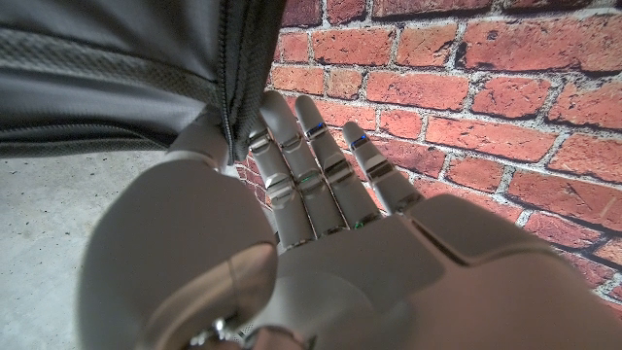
point 561,163 depth value	0.347 m
point 390,64 or point 50,169 nearer camera	Point 390,64
line length point 386,13 to point 72,178	0.984 m
depth margin point 386,13 over point 559,89	0.083 m
